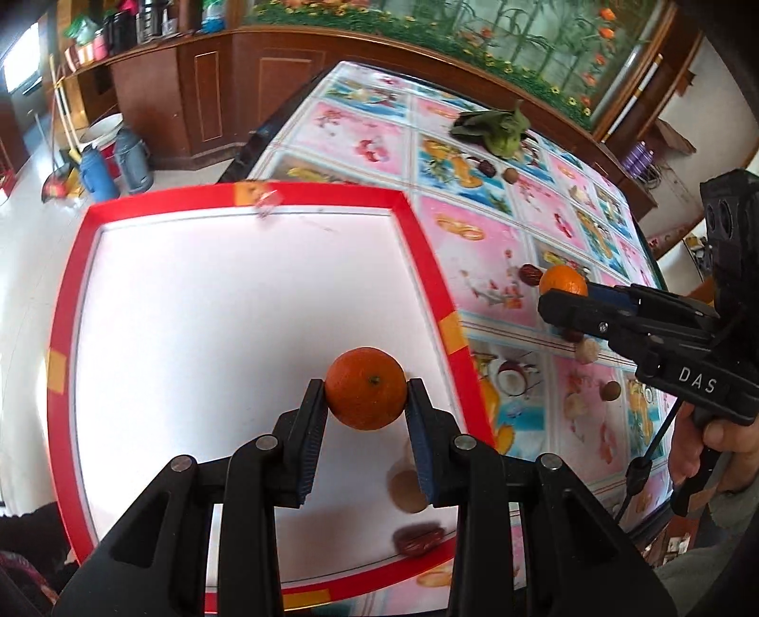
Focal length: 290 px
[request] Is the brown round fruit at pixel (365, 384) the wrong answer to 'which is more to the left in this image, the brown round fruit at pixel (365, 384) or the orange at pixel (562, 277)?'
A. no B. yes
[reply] A
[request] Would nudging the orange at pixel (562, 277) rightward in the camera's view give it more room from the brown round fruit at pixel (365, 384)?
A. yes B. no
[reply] A
